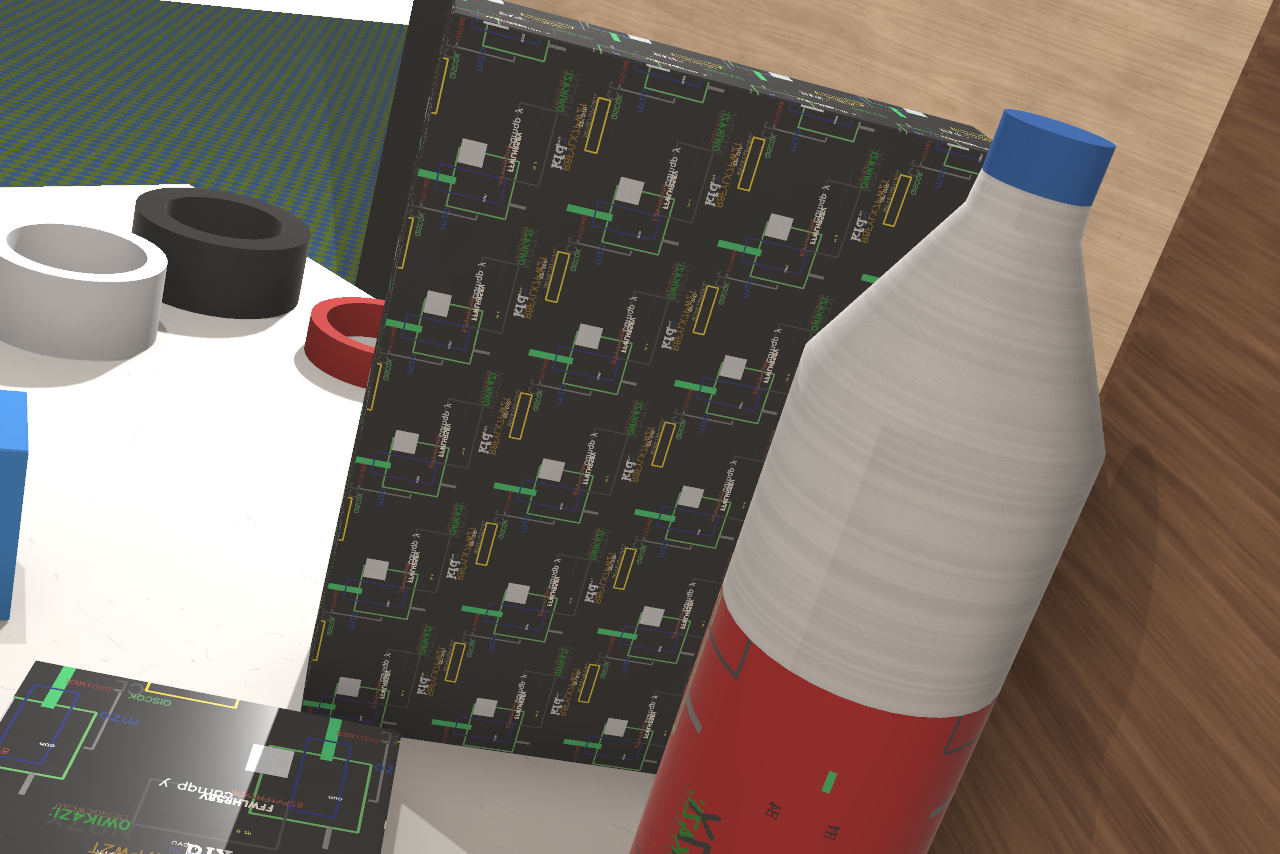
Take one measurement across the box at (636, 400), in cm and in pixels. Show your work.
Physical span ≈ 28.5 cm
Endpoints: (545, 757), (723, 60)
Span in pixels = √((723 − 545)² + (757 − 60)²) = 719 px
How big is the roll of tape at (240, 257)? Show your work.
Physical span ≈ 9.6 cm
Endpoints: (151, 242), (304, 268)
Span in pixels = √((304 − 151)² + (268 − 242)²) = 155 px
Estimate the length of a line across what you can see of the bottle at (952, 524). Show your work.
Physical span ≈ 8.4 cm
Endpoints: (766, 460), (1058, 561)
Span in pixels = √((1058 − 766)² + (561 − 460)²) = 309 px
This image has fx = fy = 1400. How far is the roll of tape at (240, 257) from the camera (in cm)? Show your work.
Depth = focal length × physical span ÷ span in pixels = 1400 × 9.6 ÷ 155 = 86.7 cm
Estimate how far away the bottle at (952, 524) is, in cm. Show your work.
Depth = focal length × physical span ÷ span in pixels = 1400 × 8.4 ÷ 309 = 38.1 cm
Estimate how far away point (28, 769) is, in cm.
45.7
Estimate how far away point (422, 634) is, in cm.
54.2
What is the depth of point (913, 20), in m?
1.054
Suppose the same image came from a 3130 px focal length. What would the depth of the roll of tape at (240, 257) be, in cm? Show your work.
Depth = focal length × physical span ÷ span in pixels = 3130 × 9.6 ÷ 155 = 193.9 cm
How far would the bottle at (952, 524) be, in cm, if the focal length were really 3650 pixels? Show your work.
Depth = focal length × physical span ÷ span in pixels = 3650 × 8.4 ÷ 309 = 99.2 cm
